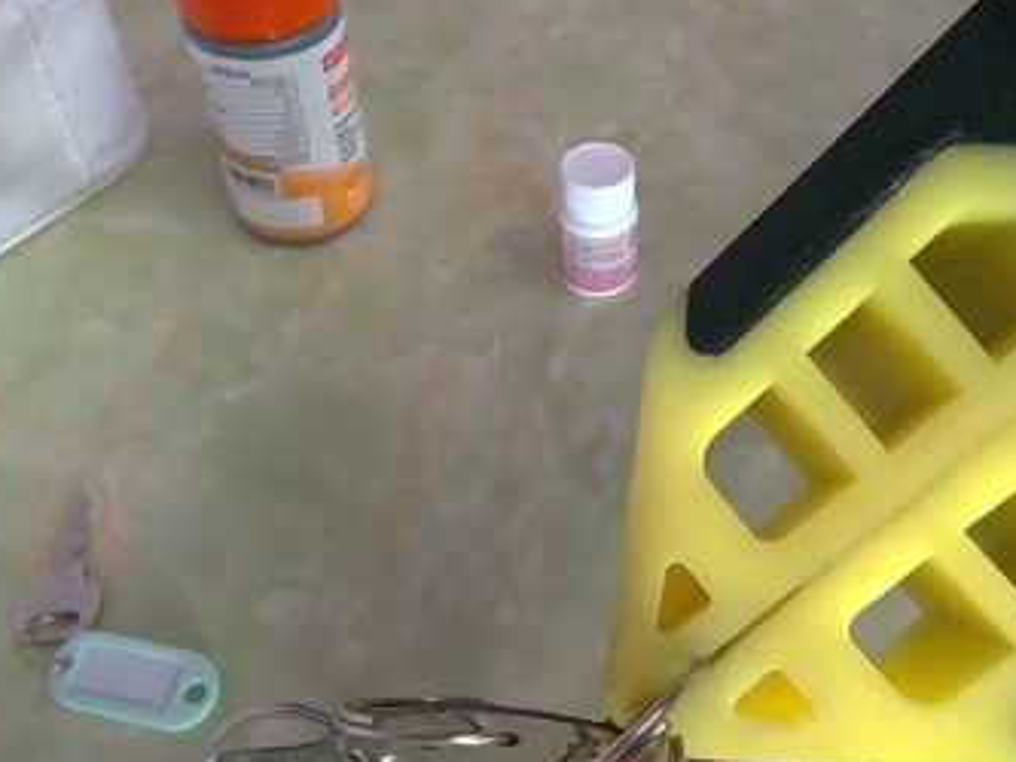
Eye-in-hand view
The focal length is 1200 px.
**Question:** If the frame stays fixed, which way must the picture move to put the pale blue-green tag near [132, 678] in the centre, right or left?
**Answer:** right

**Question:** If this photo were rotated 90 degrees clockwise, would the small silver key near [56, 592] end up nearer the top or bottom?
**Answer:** top

